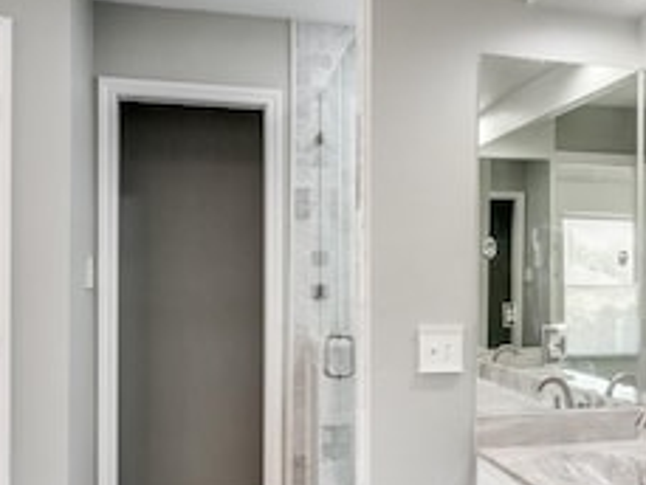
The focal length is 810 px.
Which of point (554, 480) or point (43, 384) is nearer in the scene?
point (554, 480)

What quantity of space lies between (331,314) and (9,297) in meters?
1.35

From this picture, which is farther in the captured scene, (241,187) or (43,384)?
(241,187)

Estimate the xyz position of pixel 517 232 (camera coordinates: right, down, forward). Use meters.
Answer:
(0.63, -0.03, 2.52)

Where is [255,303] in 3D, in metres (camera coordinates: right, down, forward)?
(-0.34, 0.35, 4.71)

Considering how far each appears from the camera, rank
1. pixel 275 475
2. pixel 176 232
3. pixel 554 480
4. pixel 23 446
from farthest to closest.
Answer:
1. pixel 176 232
2. pixel 275 475
3. pixel 23 446
4. pixel 554 480

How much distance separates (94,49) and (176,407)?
196 cm

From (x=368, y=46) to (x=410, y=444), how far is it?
1181mm

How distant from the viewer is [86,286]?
3.51m

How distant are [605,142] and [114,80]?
7.25ft

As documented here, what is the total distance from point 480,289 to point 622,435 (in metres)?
0.63

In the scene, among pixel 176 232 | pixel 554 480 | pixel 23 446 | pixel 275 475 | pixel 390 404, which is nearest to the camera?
pixel 554 480

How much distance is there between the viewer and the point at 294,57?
3.83 m

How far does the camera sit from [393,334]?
2375mm

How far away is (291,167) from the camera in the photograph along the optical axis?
3767 mm

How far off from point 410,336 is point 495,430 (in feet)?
1.28

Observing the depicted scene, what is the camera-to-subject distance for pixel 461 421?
7.86 feet

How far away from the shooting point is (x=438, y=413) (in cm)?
239

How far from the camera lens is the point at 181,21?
12.5ft

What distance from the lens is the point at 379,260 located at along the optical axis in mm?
2373

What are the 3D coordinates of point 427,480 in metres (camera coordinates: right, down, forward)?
(0.32, 0.72, 2.38)

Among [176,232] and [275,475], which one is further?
[176,232]

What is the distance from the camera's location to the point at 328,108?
3788mm
